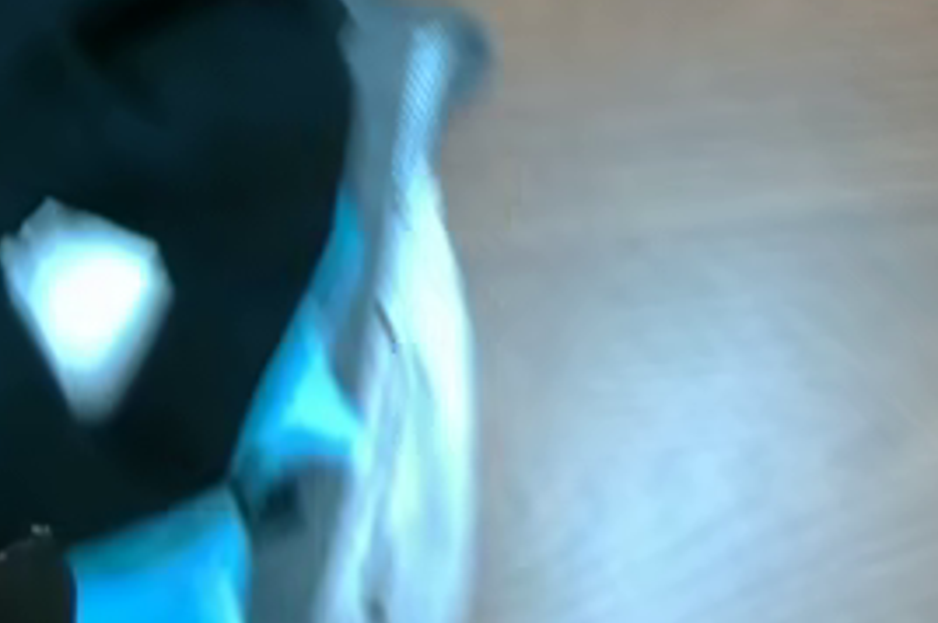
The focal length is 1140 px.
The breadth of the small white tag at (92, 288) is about 2.7 cm.
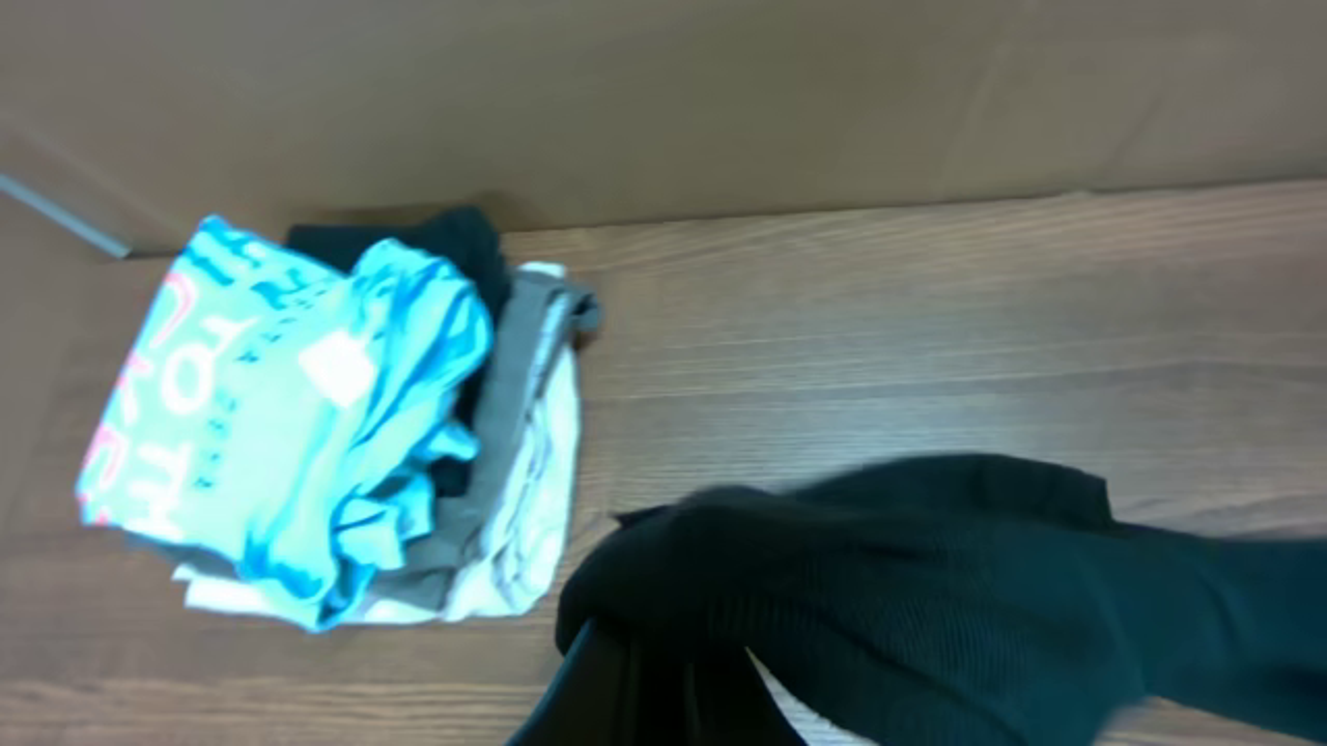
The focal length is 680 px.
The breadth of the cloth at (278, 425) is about 19.0 cm.
